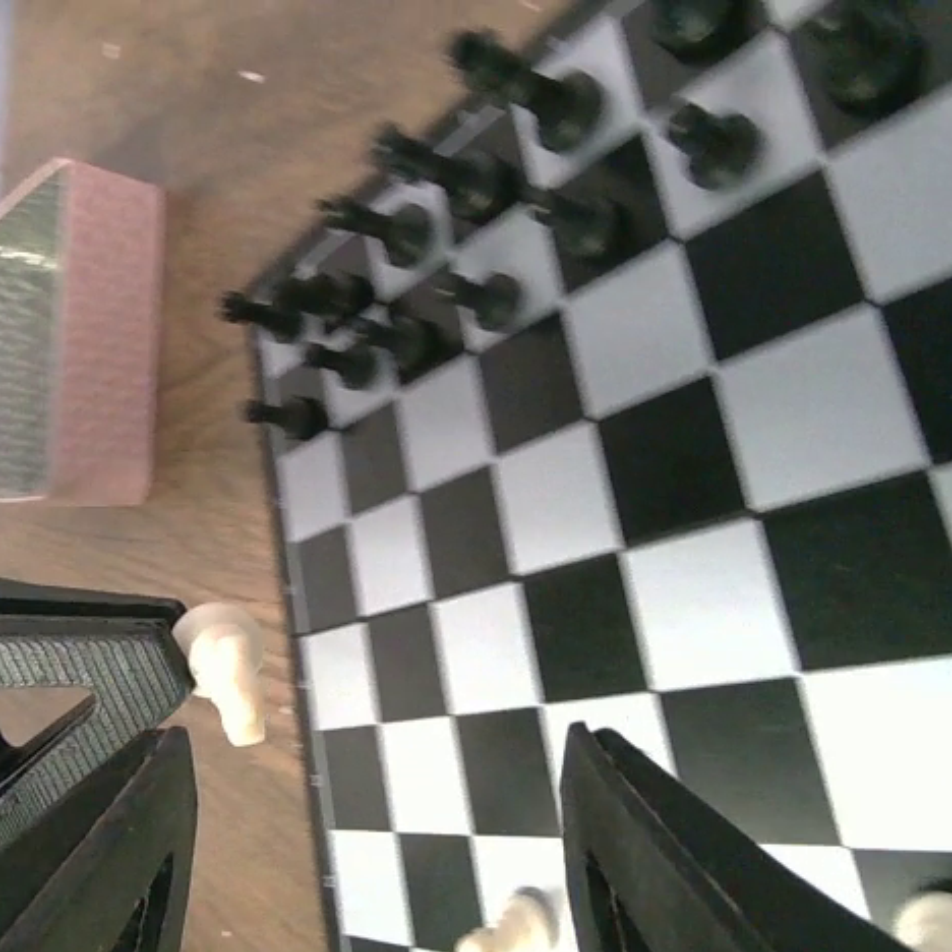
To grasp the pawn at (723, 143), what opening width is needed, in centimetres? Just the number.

1.4

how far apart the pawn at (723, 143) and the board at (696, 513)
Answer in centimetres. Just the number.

7.7

